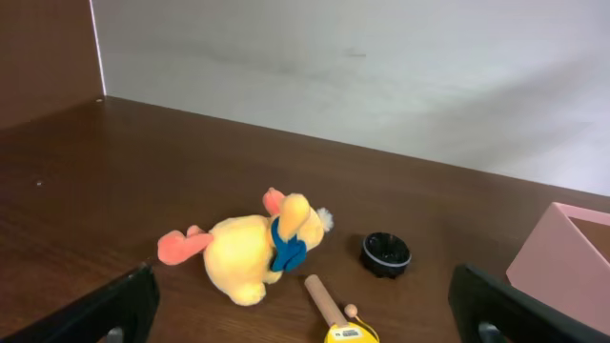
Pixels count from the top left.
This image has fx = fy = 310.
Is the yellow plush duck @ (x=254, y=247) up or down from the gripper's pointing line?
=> down
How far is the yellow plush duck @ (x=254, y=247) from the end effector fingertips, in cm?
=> roughly 17.9 cm
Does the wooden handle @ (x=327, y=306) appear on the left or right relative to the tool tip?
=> right
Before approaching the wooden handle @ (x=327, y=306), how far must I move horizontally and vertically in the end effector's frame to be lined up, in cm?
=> right: 1.9 cm and down: 15.7 cm
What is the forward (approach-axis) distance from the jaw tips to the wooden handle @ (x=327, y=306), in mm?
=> roughly 124 mm
